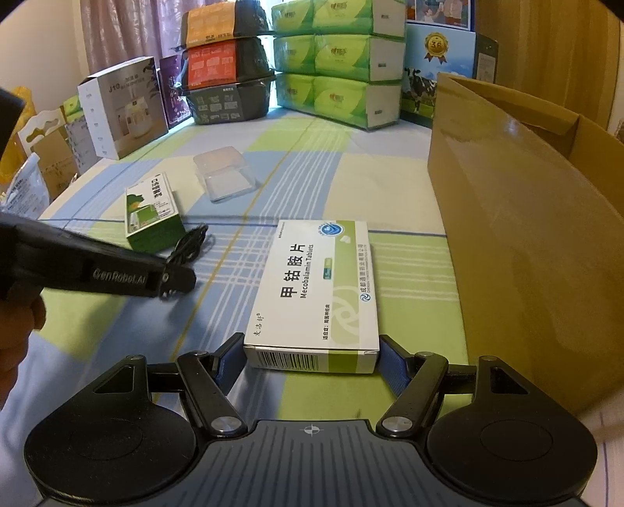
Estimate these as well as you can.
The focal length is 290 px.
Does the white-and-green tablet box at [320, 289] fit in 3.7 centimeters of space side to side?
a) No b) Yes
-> a
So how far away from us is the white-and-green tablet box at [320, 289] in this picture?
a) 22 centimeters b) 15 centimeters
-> b
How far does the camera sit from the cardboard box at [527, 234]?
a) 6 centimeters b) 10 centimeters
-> b
